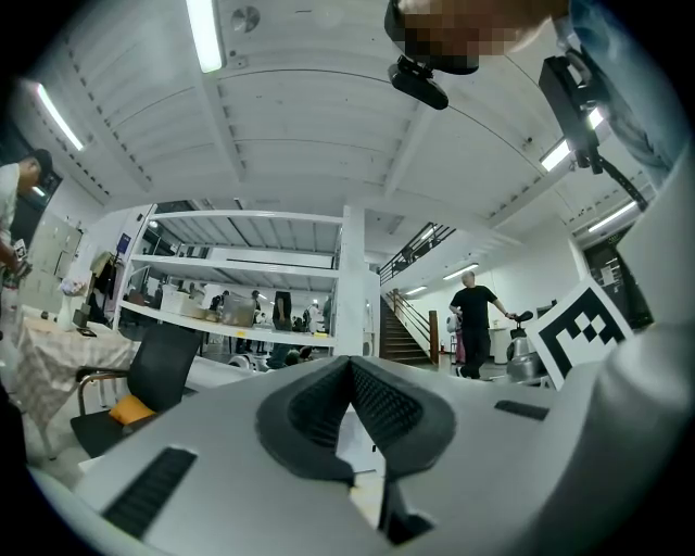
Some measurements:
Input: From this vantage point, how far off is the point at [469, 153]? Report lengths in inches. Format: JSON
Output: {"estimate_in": 51.3}
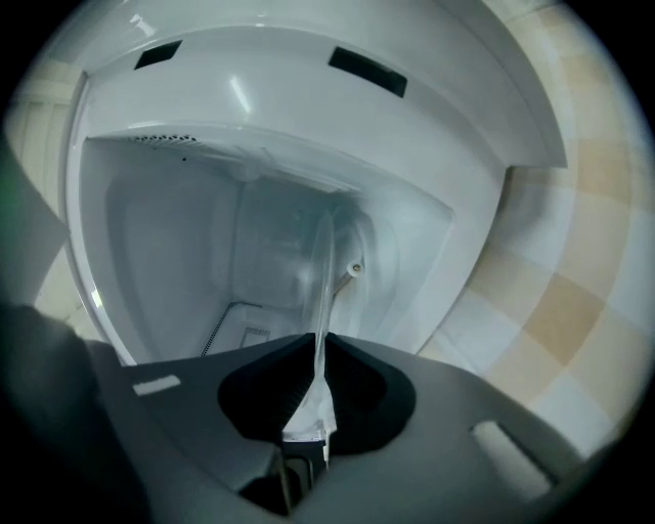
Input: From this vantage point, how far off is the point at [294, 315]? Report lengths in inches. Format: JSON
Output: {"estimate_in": 14.1}
